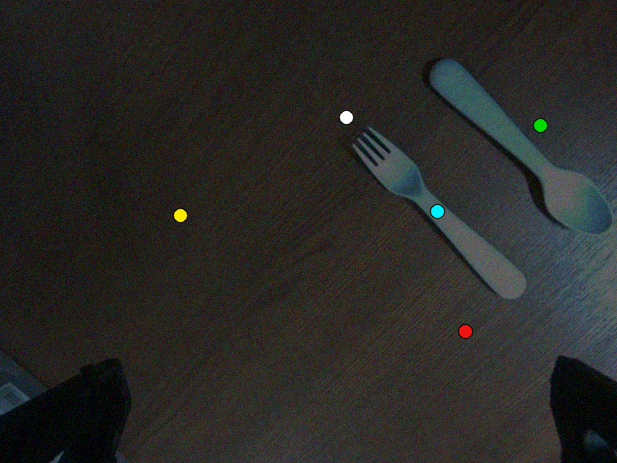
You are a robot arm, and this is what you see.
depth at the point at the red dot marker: 30.6 centimeters.
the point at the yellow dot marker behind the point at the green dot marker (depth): 4.4 centimeters.
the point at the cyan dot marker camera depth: 28.7 centimeters.
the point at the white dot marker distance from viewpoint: 29.3 centimeters.
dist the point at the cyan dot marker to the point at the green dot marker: 9.1 centimeters.
